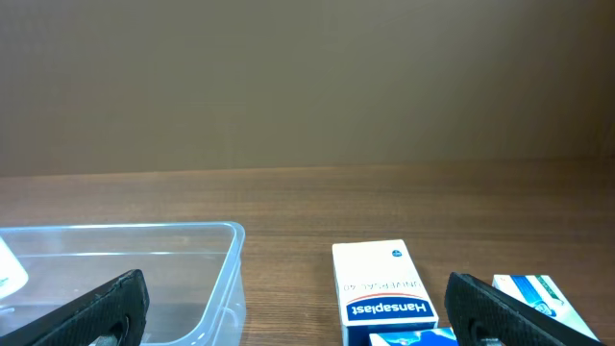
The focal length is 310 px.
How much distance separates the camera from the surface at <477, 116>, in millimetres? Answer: 578 millimetres
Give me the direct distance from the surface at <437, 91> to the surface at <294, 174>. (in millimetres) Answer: 304 millimetres
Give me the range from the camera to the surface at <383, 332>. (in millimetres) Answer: 259 millimetres
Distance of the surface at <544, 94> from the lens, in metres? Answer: 0.55 metres
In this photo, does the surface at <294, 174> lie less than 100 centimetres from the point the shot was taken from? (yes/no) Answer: Yes
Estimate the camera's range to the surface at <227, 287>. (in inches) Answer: 9 inches
